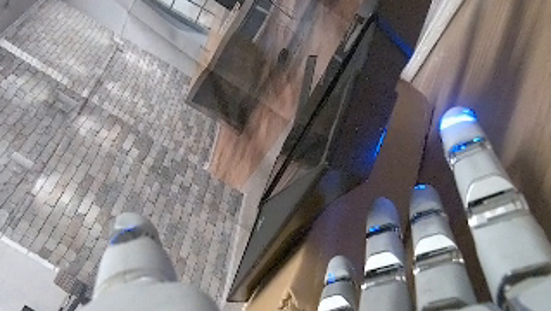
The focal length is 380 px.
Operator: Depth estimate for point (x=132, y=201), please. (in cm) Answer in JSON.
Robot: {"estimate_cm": 71.4}
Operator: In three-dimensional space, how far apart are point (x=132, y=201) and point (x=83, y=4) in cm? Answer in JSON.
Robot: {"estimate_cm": 37.4}
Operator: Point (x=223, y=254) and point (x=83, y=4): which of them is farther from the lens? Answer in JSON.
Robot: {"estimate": "point (x=83, y=4)"}
